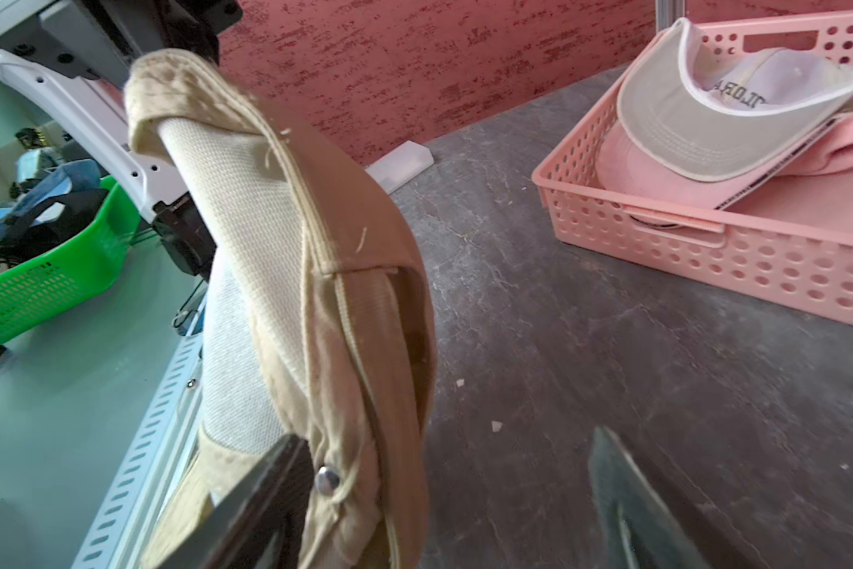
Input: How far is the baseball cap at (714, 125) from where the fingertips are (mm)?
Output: around 433 mm
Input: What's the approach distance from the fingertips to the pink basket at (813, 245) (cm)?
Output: around 16.0 cm
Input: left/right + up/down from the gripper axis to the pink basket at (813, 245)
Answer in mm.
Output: right 228 mm, down 34 mm
